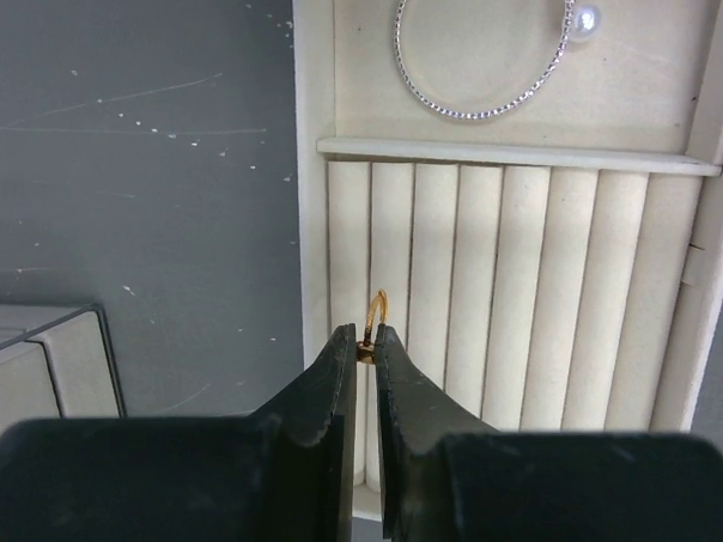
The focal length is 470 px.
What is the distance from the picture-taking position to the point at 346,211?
0.569ft

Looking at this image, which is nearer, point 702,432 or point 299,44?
point 299,44

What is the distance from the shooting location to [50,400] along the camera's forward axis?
20.3 cm

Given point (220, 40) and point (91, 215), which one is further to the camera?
point (91, 215)

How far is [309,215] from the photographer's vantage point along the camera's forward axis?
0.542ft

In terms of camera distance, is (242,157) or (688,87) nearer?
(688,87)

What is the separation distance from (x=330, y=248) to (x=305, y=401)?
9.8cm

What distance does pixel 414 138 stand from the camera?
0.558 feet

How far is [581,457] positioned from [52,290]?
0.270 metres

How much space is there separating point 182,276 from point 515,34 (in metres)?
0.169

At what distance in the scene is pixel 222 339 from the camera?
0.221 m

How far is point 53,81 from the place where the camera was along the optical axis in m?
0.206

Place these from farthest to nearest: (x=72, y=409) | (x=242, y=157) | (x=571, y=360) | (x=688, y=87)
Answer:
(x=72, y=409)
(x=242, y=157)
(x=571, y=360)
(x=688, y=87)

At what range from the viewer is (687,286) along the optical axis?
150mm

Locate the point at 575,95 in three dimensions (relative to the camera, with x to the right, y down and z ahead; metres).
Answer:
(0.071, -0.058, 0.154)

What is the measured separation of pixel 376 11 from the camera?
6.40 inches

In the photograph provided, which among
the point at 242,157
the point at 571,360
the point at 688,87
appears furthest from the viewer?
the point at 242,157

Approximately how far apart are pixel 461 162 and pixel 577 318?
0.069m

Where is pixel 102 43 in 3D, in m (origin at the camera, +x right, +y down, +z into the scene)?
(-0.108, -0.095, 0.196)

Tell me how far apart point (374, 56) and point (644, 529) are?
0.166 metres

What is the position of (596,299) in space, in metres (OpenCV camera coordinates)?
(0.081, 0.010, 0.160)

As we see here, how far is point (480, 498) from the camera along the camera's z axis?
0.099ft

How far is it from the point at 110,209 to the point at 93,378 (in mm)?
83
